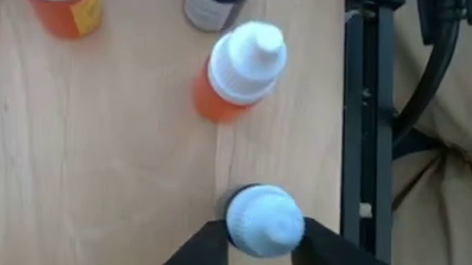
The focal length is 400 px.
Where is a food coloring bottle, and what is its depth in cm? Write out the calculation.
Location: (262, 220)
Endpoints: (225, 221), (305, 221)
Size in the image = 305 - 225 = 80 px
True size ~ 1.9 cm
Depth = focal length * true size / size in the image = 400 * 1.9 / 80 = 9.5 cm
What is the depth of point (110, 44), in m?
0.124
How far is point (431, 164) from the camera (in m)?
0.480
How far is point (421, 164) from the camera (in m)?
0.478
